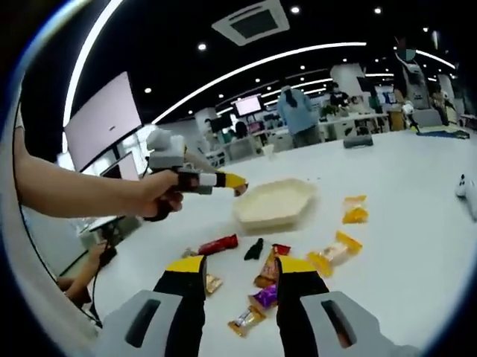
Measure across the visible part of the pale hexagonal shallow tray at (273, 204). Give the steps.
Real size ≈ 20.5 cm
Edge pixels: (233, 210), (313, 197)
Apparent size = √((313 - 233)² + (210 - 197)²) = 81 px
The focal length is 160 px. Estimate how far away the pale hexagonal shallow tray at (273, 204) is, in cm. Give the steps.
Distance = focal length × real size / apparent size = 160 × 20.5 / 81 = 40.5 cm
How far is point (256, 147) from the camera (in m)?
2.31
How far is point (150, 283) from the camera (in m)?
0.24
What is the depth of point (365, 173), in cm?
36.5
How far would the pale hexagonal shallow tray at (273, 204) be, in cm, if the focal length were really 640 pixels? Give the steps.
Distance = focal length × real size / apparent size = 640 × 20.5 / 81 = 162.0 cm
